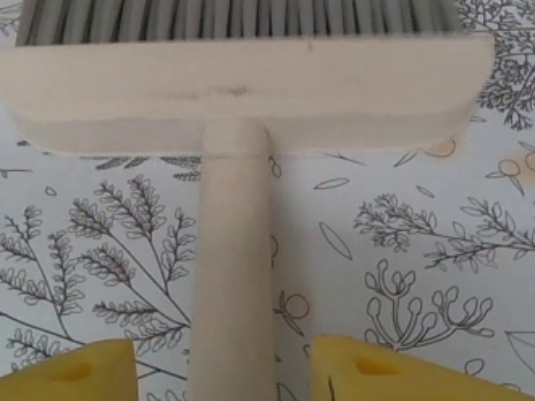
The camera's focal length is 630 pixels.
Input: How far do I shift left or right to line up with the brush at <243, 86> in mm? Leave out the unit. Positive means right.
Output: 8
Input: what's the forward distance to the brush at <243, 86> from the fingertips along the tool axis
(Unit: mm) Leave out the unit.
Output: 107
